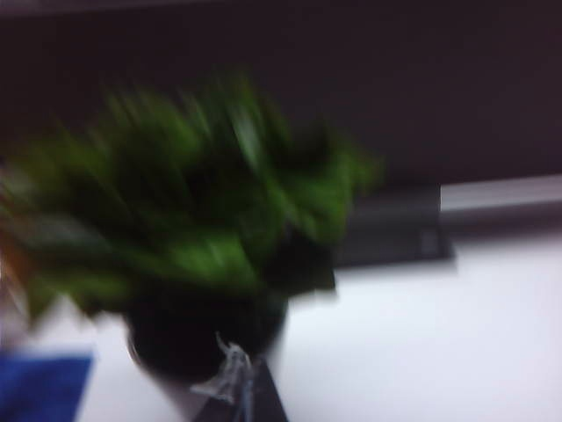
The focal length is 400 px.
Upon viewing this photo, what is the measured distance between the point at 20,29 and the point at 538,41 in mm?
653

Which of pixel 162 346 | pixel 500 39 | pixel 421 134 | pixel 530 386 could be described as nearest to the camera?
pixel 162 346

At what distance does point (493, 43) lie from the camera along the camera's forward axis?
0.527 meters

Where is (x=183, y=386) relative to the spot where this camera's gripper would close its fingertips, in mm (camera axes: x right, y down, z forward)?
(-79, 108, 240)

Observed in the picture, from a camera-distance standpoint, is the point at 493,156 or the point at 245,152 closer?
the point at 245,152

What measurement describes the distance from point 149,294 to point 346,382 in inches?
11.53

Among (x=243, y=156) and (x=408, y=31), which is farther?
(x=408, y=31)

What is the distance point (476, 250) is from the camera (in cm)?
61.5

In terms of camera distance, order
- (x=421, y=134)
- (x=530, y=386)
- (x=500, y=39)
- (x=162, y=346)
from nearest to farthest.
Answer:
(x=162, y=346), (x=530, y=386), (x=500, y=39), (x=421, y=134)

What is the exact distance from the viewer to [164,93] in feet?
1.756

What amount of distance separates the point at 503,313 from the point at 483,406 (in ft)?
0.452

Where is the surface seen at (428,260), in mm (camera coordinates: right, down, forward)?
(211, 73, 599)

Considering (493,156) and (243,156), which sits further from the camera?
(493,156)

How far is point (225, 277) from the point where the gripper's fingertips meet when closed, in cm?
14.4

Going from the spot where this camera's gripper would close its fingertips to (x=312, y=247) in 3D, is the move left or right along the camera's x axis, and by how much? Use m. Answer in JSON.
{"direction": "right", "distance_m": 0.026}

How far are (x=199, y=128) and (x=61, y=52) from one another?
320mm

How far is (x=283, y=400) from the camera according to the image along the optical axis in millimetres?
454

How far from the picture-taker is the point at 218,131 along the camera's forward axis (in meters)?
0.295

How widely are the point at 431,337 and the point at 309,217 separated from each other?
32.8cm

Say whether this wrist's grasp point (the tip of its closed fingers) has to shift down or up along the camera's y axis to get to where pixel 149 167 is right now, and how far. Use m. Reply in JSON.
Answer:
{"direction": "up", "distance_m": 0.067}

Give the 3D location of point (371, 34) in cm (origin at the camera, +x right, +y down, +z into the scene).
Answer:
(10.5, -22.5, 50.8)

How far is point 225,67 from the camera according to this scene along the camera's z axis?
51.9 cm

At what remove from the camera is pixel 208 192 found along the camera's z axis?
0.283m

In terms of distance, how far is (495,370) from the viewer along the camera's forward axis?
469 millimetres

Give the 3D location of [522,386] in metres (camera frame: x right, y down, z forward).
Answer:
(0.266, 0.198, 0.453)

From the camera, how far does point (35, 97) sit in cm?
52.5

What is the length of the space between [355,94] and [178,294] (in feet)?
1.302
